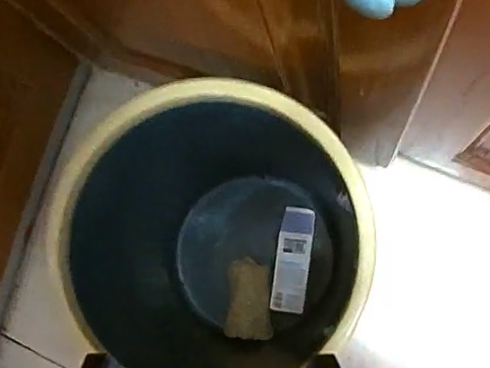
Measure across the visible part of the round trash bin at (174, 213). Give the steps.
Physical size: about 22.7 cm
Edge pixels: (82, 332), (347, 155)
Size in the image = sqrt((347 - 82)^2 + (332 - 155)^2) = 319 px
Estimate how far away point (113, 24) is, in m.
0.423
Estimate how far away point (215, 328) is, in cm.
57.5
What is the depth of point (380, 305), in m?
0.551
